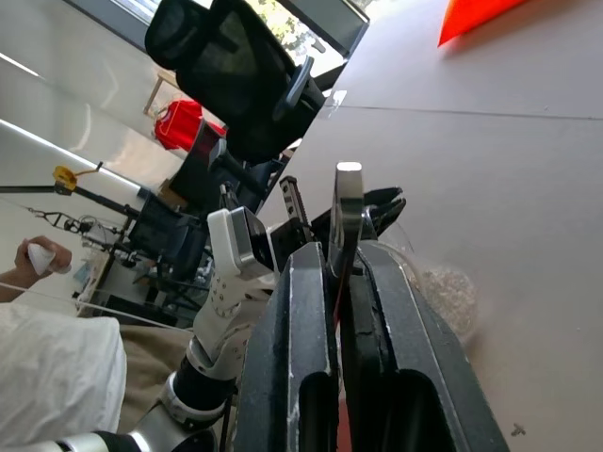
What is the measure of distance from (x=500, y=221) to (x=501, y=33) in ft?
0.745

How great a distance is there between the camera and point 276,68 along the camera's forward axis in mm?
1024

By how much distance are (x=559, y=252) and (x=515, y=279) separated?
3.2 cm

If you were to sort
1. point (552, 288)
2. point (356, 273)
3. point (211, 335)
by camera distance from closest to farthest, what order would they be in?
1. point (356, 273)
2. point (552, 288)
3. point (211, 335)

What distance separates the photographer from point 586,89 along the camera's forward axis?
28.5 cm

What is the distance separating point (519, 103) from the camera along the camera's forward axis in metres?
0.331

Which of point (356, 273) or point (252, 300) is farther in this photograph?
point (252, 300)

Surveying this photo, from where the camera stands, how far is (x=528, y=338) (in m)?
0.242

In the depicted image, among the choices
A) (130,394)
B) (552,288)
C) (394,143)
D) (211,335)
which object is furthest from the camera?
(130,394)

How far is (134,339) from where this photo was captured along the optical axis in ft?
2.889

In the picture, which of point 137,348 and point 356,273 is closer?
point 356,273

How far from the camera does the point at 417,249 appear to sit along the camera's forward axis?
346 millimetres

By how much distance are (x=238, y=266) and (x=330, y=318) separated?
0.194m

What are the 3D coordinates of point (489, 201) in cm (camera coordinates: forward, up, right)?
(31.0, 2.3, 15.5)

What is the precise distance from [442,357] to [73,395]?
0.877m

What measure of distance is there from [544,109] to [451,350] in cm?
32.3

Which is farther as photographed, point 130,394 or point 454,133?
point 130,394

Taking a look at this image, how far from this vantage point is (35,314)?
80.9 cm

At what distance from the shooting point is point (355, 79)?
66.7 cm

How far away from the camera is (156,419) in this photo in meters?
0.355

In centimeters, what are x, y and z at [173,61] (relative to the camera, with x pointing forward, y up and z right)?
(100.3, 44.9, -33.9)

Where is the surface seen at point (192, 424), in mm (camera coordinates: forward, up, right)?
(354, -184, -102)

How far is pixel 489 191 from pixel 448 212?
1.49 inches
